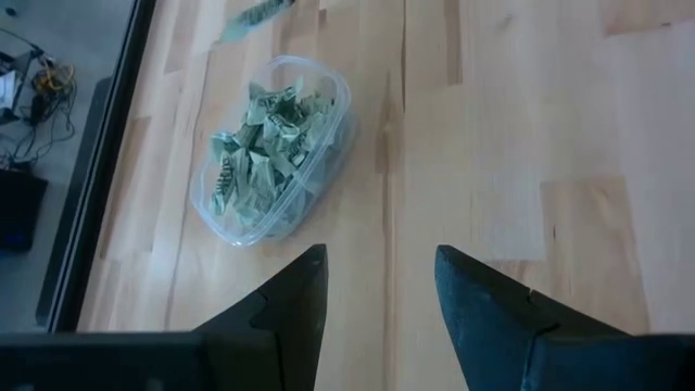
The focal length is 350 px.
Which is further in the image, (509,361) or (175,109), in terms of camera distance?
(175,109)

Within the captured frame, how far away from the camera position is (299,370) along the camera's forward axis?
73 millimetres

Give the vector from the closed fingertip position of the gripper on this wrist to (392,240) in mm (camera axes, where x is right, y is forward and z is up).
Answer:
(19, 137, -10)

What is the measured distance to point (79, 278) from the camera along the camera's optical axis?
1.240 ft

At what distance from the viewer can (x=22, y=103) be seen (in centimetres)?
236.7

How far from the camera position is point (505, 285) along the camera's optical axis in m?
0.077

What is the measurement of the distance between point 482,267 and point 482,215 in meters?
0.146

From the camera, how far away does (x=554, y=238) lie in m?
0.204

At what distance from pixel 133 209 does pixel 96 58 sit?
2501 millimetres

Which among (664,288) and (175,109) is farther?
(175,109)

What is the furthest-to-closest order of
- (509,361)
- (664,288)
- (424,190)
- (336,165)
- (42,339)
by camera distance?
(336,165) > (424,190) > (664,288) > (509,361) > (42,339)

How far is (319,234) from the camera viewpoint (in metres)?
0.273

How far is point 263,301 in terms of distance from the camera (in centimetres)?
6.9

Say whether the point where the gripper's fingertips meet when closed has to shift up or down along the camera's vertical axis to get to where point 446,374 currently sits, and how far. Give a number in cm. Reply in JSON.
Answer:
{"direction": "down", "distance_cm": 8.6}

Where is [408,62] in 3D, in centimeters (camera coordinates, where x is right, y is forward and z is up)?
(4.6, 27.9, 10.8)

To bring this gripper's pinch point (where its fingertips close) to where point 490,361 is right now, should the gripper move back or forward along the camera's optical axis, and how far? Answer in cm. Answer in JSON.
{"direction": "back", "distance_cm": 3.6}

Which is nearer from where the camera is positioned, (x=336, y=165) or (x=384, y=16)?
(x=336, y=165)

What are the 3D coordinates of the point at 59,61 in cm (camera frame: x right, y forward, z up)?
(-205.5, 245.3, 96.9)

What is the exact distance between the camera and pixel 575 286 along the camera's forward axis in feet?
0.636

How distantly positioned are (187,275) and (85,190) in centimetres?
19.2

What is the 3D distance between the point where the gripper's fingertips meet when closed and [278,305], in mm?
48

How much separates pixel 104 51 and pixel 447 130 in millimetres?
2703

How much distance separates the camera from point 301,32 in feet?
1.120

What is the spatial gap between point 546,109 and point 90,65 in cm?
282.8

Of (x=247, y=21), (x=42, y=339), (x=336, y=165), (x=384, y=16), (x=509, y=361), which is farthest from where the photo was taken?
(x=247, y=21)

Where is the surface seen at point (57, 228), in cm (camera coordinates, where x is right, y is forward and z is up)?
(-161.8, 191.7, -16.5)

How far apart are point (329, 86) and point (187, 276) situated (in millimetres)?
214
